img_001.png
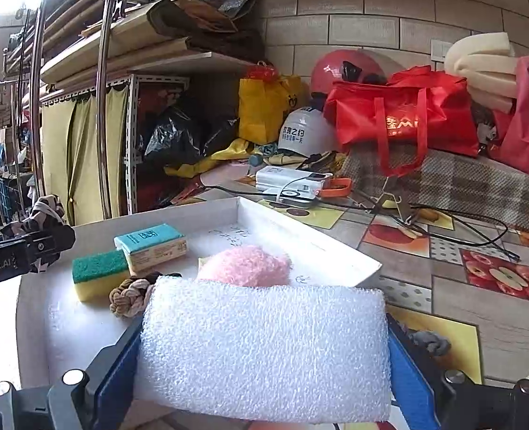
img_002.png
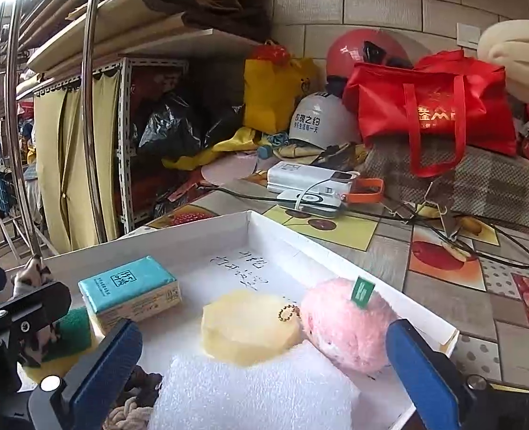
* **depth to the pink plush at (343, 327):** 154 millimeters.
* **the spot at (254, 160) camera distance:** 811 millimeters.
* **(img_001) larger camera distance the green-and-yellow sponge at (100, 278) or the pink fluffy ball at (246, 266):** The green-and-yellow sponge.
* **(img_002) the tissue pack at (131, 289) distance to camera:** 197 millimeters.
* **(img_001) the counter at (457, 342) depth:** 207 millimeters.
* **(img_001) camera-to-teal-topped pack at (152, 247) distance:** 295 millimeters.
